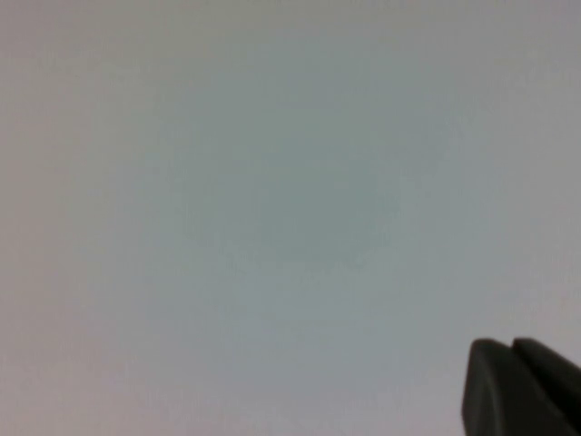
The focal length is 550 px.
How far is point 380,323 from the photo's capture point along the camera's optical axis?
1.724 ft

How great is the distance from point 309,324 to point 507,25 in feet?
1.056

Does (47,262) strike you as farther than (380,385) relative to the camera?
Yes

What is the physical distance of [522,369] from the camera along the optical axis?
9.9 centimetres

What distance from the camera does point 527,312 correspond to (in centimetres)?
50.5

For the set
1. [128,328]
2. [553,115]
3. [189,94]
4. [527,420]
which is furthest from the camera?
[128,328]

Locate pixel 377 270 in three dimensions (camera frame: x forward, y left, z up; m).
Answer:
(0.519, -0.083, -0.038)

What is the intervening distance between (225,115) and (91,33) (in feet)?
0.504

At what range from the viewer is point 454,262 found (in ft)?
1.664

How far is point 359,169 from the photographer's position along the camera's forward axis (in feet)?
1.666

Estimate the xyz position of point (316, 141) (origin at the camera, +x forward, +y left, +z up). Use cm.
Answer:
(51.1, -2.6, 8.3)

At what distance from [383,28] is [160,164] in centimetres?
24.4

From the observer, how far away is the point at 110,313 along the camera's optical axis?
1.871 ft

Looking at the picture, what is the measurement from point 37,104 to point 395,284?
1.291ft

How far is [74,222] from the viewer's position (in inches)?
22.21

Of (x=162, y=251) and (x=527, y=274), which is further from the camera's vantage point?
(x=162, y=251)

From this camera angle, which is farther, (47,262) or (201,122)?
(47,262)

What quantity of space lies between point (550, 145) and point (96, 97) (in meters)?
0.423

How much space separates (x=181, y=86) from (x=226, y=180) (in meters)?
0.098

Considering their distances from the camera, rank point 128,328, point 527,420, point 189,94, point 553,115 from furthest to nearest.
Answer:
point 128,328 → point 189,94 → point 553,115 → point 527,420

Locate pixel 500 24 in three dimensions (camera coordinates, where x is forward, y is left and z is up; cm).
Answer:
(47.7, -18.2, 17.7)

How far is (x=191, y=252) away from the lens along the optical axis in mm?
548

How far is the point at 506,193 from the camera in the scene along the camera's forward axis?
1.621 ft
